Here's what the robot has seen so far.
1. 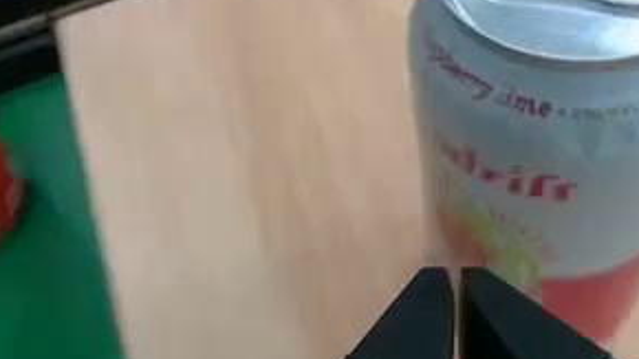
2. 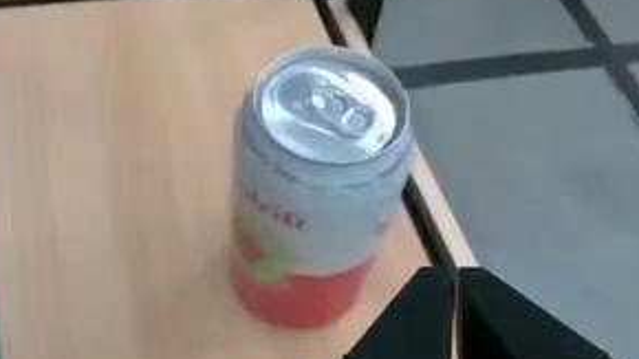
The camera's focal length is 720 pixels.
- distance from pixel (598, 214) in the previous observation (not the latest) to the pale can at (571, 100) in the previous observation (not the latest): 3.0 centimetres
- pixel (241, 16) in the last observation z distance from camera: 44.1 centimetres
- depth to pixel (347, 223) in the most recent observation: 25.6 centimetres
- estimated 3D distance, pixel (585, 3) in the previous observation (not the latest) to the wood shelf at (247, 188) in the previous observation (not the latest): 16.0 centimetres
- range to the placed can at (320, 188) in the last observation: 23.8 centimetres
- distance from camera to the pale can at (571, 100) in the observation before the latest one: 12.0 centimetres
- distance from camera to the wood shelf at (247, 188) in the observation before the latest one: 26.2 centimetres
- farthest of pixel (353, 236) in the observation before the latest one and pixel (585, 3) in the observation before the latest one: Pixel (353, 236) in the observation before the latest one
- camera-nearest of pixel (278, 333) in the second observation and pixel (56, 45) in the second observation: Pixel (278, 333) in the second observation
